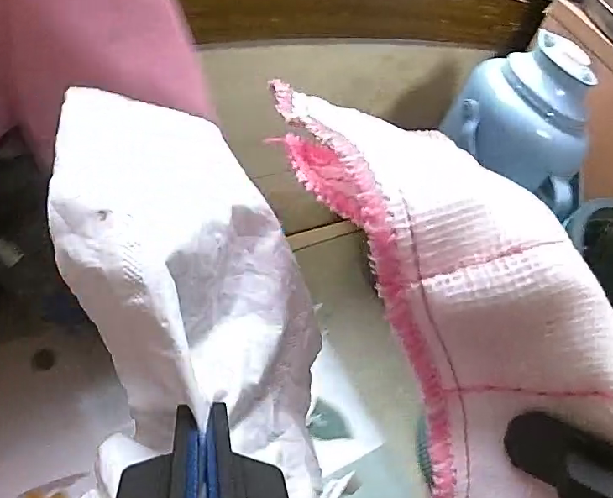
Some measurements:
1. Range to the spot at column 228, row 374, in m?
0.129 m
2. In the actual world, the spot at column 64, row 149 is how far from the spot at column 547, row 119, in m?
0.449 m
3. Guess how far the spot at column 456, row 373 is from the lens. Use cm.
13.5 cm
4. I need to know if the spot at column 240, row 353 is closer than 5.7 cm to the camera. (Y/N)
N
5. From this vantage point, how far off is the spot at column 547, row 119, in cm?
44.4 cm
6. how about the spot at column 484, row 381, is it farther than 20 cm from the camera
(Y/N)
N
